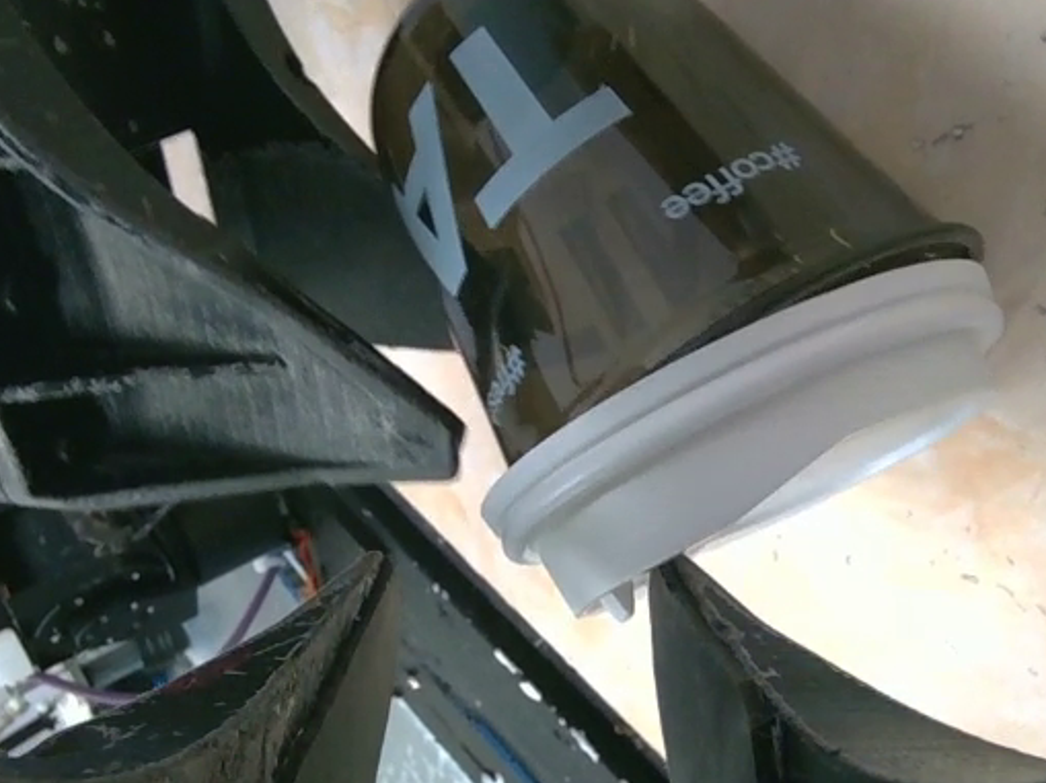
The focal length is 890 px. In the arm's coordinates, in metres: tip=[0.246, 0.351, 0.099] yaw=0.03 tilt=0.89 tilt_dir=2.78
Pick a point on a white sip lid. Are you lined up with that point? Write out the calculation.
White sip lid: pixel (839, 385)
Going straight down, the gripper lands at: (814, 407)
Offset right in the image: about 0.039 m
Offset up in the image: about 0.045 m
Image right, in the arm's axes = (cos(yaw), sin(yaw)) = (cos(0.03), sin(0.03)) = (1.000, 0.030)
Image up, in the arm's axes = (-sin(yaw), cos(yaw)) = (-0.030, 1.000)
Move = offset right * image right + offset up * image up = 0.039 * (1.000, 0.030) + 0.045 * (-0.030, 1.000) = (0.038, 0.046) m
Target = tip + move = (0.246, 0.351) + (0.038, 0.046) = (0.284, 0.397) m
Length of the move = sqrt(0.038^2 + 0.046^2) = 0.060 m
Lined up (within 0.02 m)? 0.060 >= 0.02, so no
